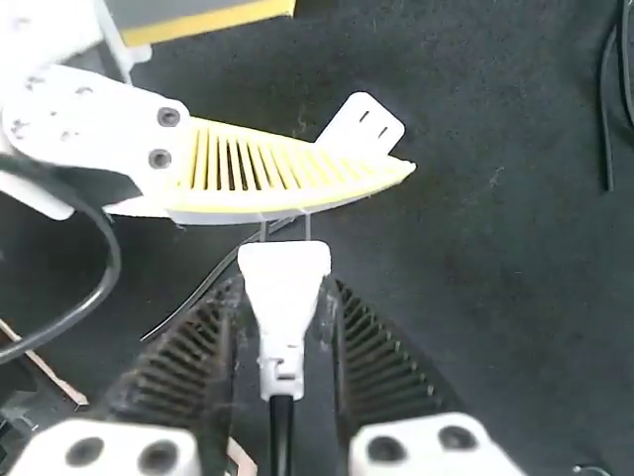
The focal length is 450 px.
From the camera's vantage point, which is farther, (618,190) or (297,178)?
(618,190)

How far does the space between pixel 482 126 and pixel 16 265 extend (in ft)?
0.856

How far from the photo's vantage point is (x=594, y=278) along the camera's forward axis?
0.268 metres

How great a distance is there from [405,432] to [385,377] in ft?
0.054

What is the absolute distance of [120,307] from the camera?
0.837ft

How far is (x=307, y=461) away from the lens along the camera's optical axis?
29.5 cm

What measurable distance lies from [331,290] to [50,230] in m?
0.185

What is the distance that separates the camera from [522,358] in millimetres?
281

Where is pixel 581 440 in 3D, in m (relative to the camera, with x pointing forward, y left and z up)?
(0.301, -0.181, -0.138)

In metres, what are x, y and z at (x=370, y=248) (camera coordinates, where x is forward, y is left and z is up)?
(0.255, -0.034, -0.008)

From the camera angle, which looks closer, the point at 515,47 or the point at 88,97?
the point at 88,97

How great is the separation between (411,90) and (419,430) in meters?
0.192

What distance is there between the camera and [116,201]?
0.412 ft

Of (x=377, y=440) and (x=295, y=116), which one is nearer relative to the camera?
(x=377, y=440)

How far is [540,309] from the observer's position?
0.892 ft

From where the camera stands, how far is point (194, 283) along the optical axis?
0.833ft

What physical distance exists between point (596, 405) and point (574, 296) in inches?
3.28

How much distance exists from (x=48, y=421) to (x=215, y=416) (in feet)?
0.799

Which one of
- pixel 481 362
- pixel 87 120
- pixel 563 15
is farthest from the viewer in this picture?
pixel 481 362

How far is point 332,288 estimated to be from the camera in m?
0.126

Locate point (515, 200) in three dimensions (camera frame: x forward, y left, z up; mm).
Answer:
(252, -114, 19)

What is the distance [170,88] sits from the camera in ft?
0.738

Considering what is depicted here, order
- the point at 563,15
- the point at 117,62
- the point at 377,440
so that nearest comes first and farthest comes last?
the point at 377,440
the point at 117,62
the point at 563,15
